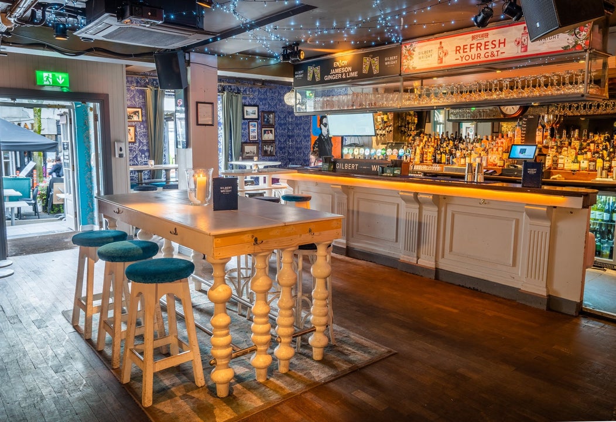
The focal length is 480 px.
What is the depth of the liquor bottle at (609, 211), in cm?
577.3
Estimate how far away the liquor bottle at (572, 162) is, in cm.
662.1
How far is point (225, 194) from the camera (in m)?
3.379
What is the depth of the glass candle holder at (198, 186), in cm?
360.4
